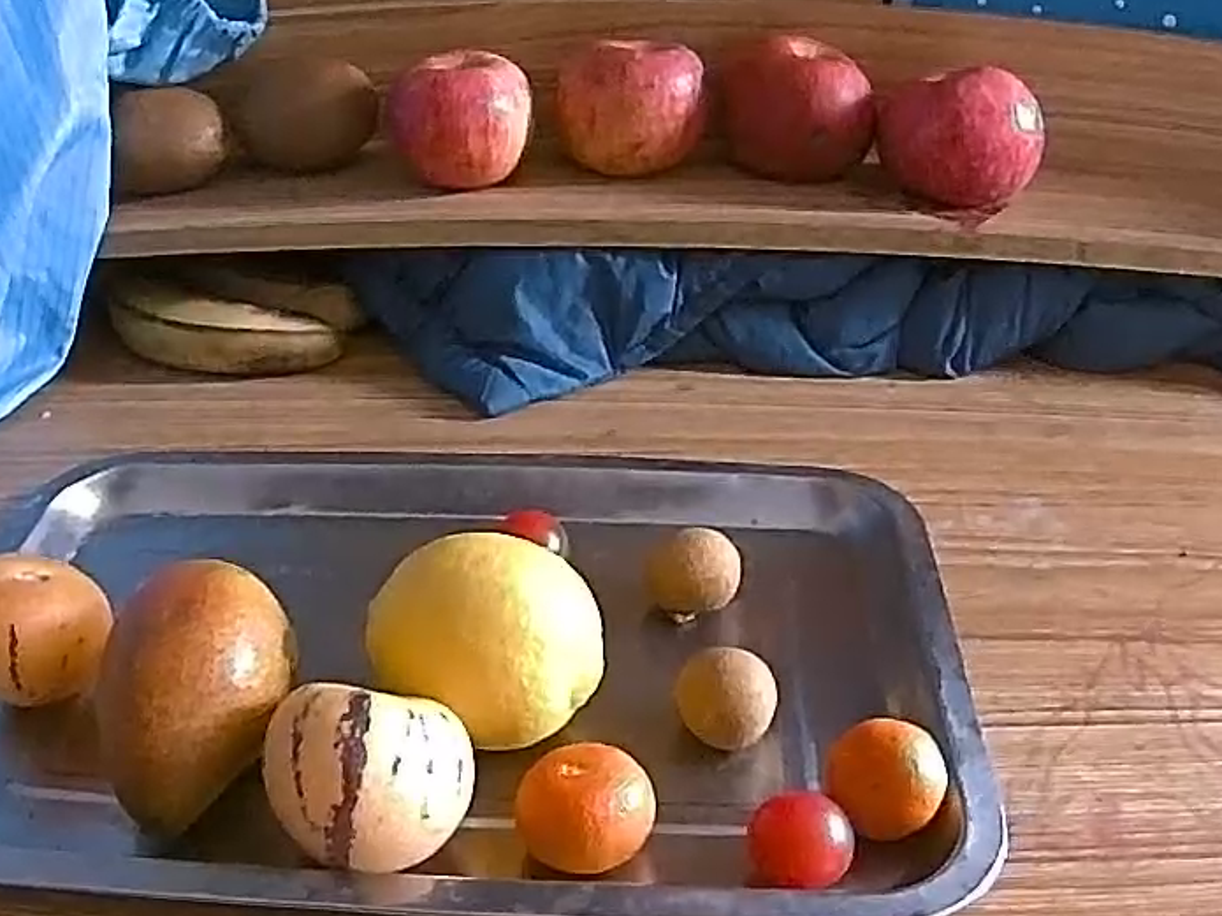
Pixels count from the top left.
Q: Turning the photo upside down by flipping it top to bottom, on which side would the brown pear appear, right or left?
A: left
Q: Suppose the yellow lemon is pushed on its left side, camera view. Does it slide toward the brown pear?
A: no
